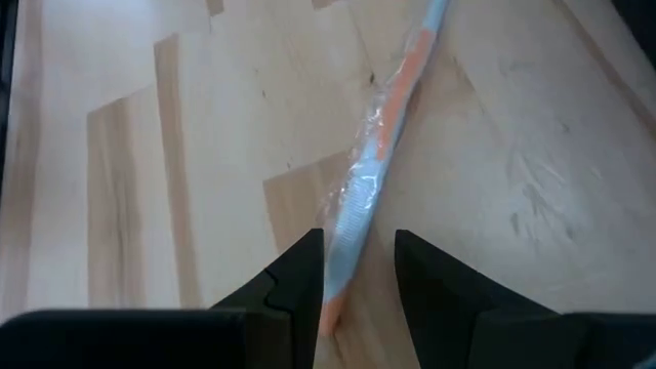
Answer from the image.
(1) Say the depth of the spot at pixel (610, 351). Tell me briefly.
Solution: Roughly 35 millimeters from the viewpoint.
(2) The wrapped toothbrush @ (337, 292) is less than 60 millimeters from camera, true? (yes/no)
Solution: no
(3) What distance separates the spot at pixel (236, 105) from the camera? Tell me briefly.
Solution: About 151 millimeters from the camera.
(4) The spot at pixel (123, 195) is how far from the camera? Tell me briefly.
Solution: Maybe 152 millimeters.
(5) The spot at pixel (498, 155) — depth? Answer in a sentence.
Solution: It's roughly 114 millimeters from the lens.
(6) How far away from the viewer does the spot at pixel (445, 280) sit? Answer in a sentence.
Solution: Its depth is about 69 millimeters.
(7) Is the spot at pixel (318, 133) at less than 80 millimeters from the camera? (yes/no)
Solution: no
